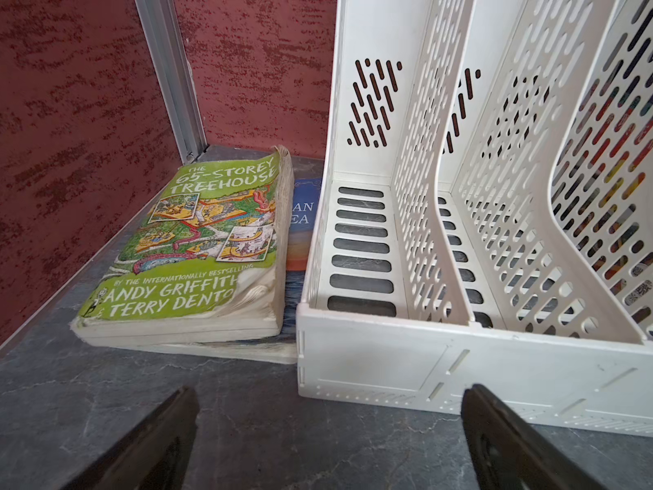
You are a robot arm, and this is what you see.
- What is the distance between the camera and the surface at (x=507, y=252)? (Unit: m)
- 0.238 m.
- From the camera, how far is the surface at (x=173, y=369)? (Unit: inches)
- 7.5 in.
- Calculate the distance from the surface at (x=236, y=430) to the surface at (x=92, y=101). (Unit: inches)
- 13.4 in.
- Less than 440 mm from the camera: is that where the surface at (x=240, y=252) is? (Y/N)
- Y.
